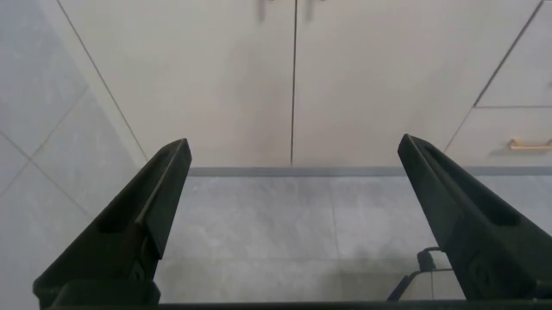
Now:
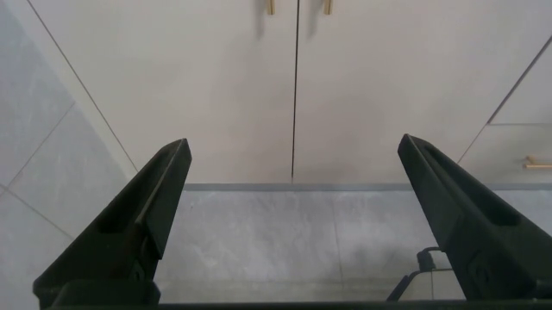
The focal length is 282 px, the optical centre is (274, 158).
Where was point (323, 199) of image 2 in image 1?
[320, 184]
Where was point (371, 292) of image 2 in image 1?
[366, 268]
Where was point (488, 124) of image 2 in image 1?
[474, 107]
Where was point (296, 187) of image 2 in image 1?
[295, 171]
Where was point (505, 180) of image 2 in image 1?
[493, 163]
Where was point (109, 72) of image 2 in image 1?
[121, 57]
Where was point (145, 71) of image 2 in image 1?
[155, 55]
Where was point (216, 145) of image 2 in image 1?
[220, 129]
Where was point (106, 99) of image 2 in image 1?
[118, 83]
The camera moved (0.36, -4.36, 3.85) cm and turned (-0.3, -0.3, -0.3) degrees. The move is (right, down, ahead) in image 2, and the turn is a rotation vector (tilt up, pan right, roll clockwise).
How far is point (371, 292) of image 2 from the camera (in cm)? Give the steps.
Match in image 1: (366, 268)
Lens distortion: small
Without the rotation = (366, 268) rotated by (0.3, 0.3, 0.3) degrees = (367, 267)
Shift in y = 267 - 292 = -25 px
Pixels from centre = 267 - 158 = 109 px
Depth = (focal length · move down - pixels from centre · move ahead) / shift = (282 · (-4.36) - 109 · 3.85) / (-25) = (-1229.52 - 419.65) / (-25) = -1649.17 / (-25) = 66.0 cm
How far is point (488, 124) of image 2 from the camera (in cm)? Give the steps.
Match in image 1: (474, 107)
Lens distortion: small
Without the rotation = (474, 107) rotated by (0.3, 0.3, 0.3) degrees = (477, 106)
Shift in y = 106 - 124 = -18 px
Pixels from centre = 106 - 158 = -52 px
Depth = (focal length · move down - pixels from centre · move ahead) / shift = (282 · (-4.36) - (-52) · 3.85) / (-18) = (-1229.52 - (-200.2)) / (-18) = -1029.32 / (-18) = 57.2 cm
